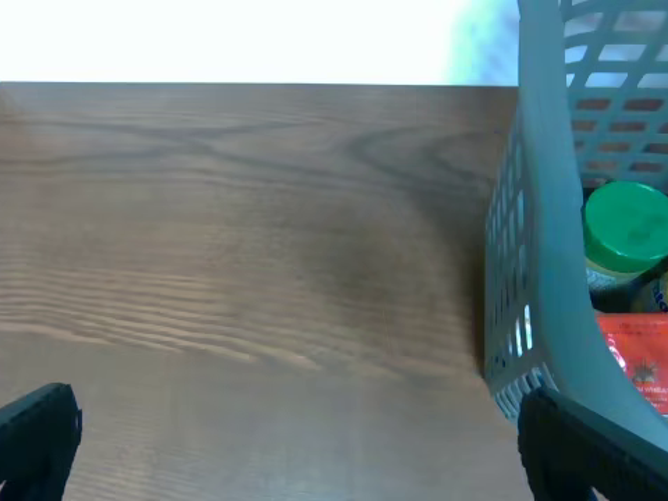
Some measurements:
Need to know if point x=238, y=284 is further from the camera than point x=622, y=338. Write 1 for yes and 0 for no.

1

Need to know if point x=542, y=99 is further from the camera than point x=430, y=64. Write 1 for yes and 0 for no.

0

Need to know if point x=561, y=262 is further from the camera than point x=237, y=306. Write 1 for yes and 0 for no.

0

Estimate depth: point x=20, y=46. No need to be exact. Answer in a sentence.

It's about 550mm away.

